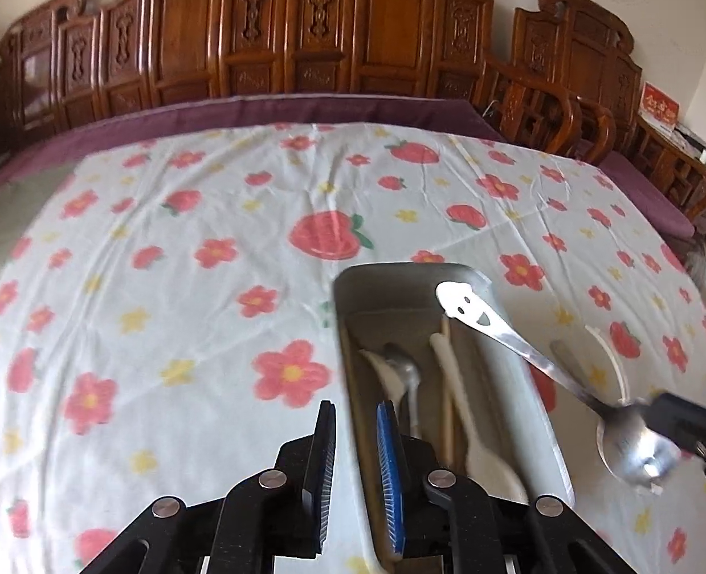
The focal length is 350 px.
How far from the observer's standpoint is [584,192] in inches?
20.56

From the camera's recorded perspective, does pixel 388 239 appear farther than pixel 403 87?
No

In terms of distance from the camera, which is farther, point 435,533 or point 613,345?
point 613,345

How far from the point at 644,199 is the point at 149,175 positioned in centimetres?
126.6

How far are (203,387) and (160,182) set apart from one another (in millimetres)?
330

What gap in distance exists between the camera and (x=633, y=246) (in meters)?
0.433

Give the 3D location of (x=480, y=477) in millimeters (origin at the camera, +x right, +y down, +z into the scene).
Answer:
(83, 122, 191)

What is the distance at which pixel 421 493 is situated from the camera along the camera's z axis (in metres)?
0.071

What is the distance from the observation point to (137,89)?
94.1 cm

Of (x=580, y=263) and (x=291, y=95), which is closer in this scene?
(x=580, y=263)

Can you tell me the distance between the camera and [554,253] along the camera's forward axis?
380mm

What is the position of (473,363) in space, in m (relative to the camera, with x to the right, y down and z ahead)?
(0.097, 0.060, 0.265)

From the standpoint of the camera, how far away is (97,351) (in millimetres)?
243

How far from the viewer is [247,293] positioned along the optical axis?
297mm

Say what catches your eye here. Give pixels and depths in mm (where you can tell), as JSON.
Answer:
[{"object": "smiley handle", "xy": [535, 358]}, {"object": "steel spoon", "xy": [407, 378], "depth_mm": 239}, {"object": "grey metal tray", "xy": [540, 416], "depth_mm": 182}]

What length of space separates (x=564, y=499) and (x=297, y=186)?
1.354 ft

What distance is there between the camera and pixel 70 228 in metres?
0.353

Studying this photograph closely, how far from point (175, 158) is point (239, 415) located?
42.8 centimetres
